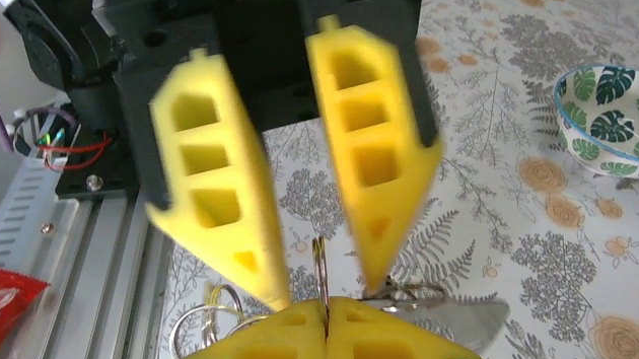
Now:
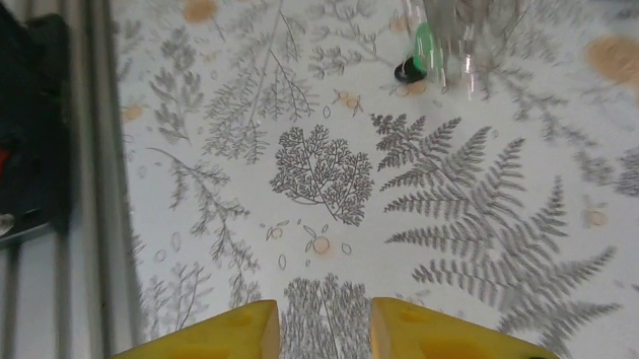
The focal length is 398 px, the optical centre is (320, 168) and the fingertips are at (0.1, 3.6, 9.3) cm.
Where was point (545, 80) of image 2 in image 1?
[485, 177]
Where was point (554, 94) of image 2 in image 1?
[488, 187]
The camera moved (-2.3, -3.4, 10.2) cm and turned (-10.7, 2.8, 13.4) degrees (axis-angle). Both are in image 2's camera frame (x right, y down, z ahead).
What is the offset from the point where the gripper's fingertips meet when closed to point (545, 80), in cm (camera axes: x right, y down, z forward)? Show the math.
In image 1: (485, 177)
Lens distortion: small
With the camera's turn undone = (485, 177) rotated by (10.7, -2.8, -13.4) degrees = (455, 67)
Disparity in x = 455 - 545 = -90 px
Pixels from centre = 455 - 320 = 135 px
Depth = (focal length × move right - pixels from centre × move ahead) / disparity = (398 × (-2.3) - 135 × 10.2) / (-90) = (-915.4 - 1377) / (-90) = -2292.4 / (-90) = 25.5 cm
Right of the camera ≈ 14.6 cm
Down from the camera ≈ -5.7 cm
From the fingertips = (right, down, depth) - fingertips = (14.6, -5.7, 25.5) - (0.1, 3.6, 9.3) = (14.5, -9.3, 16.2) cm
Is that point where the fingertips would close? no
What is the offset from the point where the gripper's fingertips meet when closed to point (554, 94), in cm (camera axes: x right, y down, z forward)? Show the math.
In image 1: (488, 187)
Lens distortion: small
With the camera's turn undone = (488, 187) rotated by (10.7, -2.8, -13.4) degrees = (460, 76)
Disparity in x = 460 - 554 = -94 px
Pixels from centre = 460 - 320 = 140 px
Depth = (focal length × move right - pixels from centre × move ahead) / disparity = (398 × (-2.3) - 140 × 10.2) / (-94) = (-915.4 - 1428) / (-94) = -2343.4 / (-94) = 24.9 cm
Right of the camera ≈ 14.8 cm
Down from the camera ≈ -4.6 cm
From the fingertips = (right, down, depth) - fingertips = (14.8, -4.6, 24.9) - (0.1, 3.6, 9.3) = (14.7, -8.2, 15.6) cm
Is that point where the fingertips would close? no
